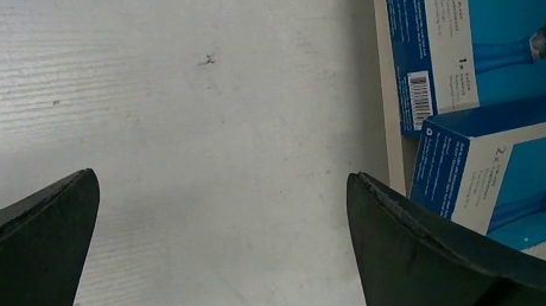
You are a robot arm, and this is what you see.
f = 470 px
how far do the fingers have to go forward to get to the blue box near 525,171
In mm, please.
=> Along the tool axis, the blue box near 525,171 sits beyond the tool tip by 81 mm.
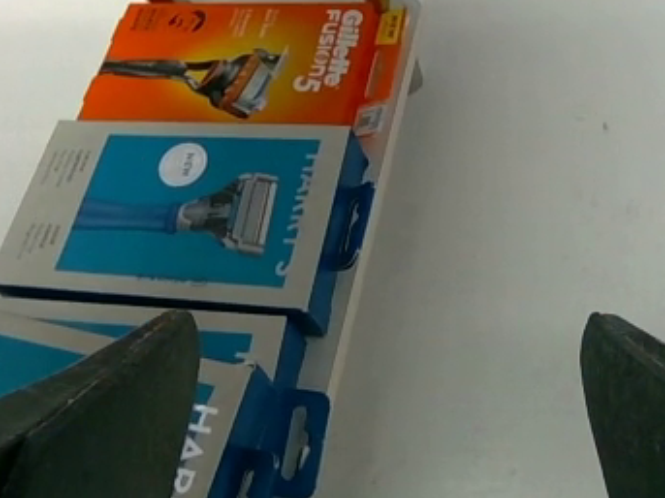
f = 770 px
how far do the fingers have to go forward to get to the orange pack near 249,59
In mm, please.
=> Along the tool axis, the orange pack near 249,59 sits beyond the tool tip by 300 mm.
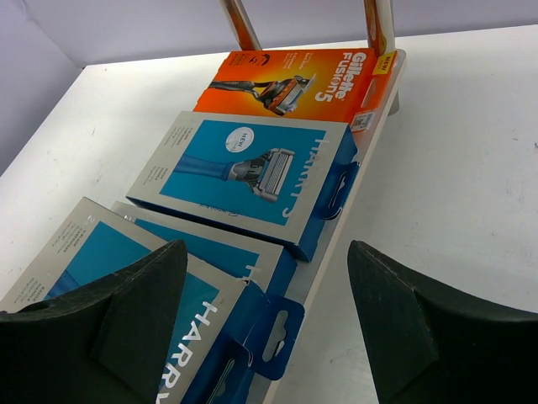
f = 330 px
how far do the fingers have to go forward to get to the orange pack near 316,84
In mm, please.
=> Along the tool axis, the orange pack near 316,84 sits beyond the tool tip by 208 mm.
